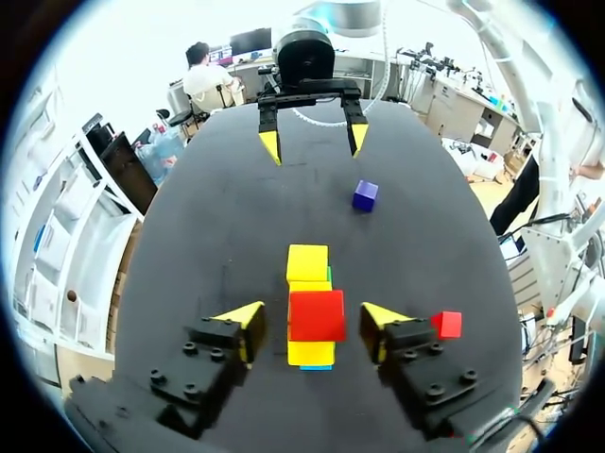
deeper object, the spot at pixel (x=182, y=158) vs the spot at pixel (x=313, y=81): The spot at pixel (x=182, y=158)
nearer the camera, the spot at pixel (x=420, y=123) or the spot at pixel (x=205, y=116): The spot at pixel (x=420, y=123)
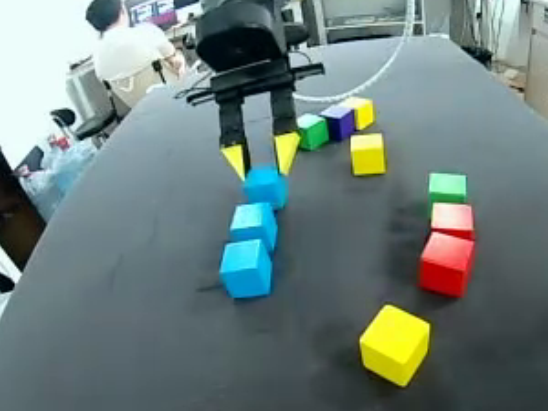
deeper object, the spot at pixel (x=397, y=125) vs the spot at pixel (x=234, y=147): The spot at pixel (x=397, y=125)
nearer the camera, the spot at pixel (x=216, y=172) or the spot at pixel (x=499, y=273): The spot at pixel (x=499, y=273)
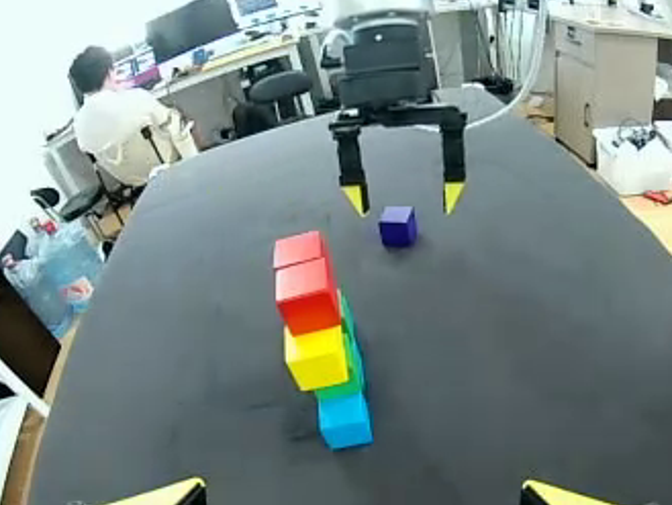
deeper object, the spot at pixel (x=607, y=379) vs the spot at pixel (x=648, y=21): The spot at pixel (x=648, y=21)
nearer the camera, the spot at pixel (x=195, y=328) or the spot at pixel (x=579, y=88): The spot at pixel (x=195, y=328)
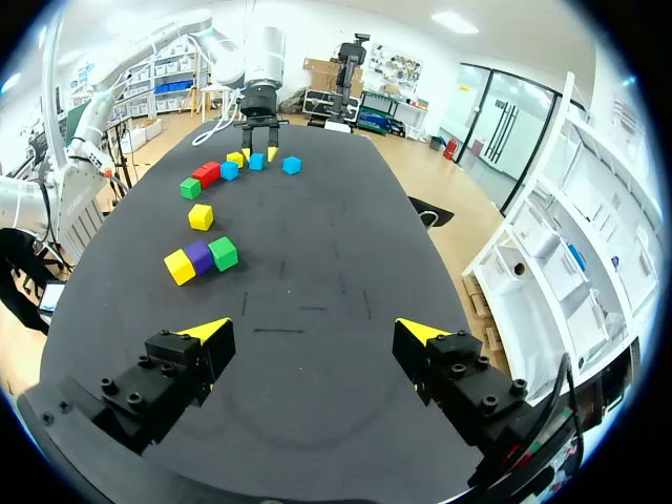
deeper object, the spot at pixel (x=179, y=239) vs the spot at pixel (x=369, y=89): The spot at pixel (x=369, y=89)
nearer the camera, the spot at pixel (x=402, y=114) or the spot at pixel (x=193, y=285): The spot at pixel (x=193, y=285)
